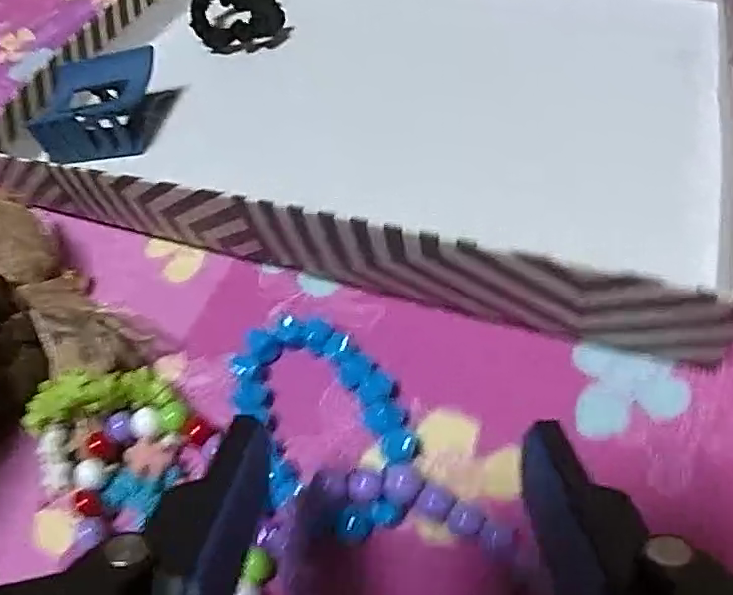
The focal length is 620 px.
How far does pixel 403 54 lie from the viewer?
0.27 meters

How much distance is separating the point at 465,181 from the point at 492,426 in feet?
0.31

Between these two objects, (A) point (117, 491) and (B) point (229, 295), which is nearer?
(A) point (117, 491)

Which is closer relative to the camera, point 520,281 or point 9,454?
point 520,281

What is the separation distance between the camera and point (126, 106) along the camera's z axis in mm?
257

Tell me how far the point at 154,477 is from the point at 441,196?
136 mm

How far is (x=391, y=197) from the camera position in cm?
22.3

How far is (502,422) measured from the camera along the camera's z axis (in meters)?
0.17

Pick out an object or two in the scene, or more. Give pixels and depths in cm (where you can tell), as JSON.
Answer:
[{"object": "purple bead bracelet", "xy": [417, 591]}, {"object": "blue bead bracelet", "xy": [318, 391]}, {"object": "black scrunchie", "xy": [238, 11]}, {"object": "striped tray", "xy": [417, 241], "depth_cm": 16.0}]

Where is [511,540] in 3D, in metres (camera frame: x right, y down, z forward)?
(0.036, 0.061, 0.142)

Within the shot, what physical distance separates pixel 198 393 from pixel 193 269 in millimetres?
54

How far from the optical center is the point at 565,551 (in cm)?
8.7

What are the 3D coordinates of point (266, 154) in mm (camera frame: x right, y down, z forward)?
(-43, -60, 252)

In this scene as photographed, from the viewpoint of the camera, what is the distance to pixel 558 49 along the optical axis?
25.5 cm

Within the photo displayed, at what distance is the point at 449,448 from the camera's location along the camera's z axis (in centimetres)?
16.4

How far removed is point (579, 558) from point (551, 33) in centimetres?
25.3

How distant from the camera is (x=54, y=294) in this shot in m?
0.20

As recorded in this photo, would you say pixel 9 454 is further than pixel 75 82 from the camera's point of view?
No
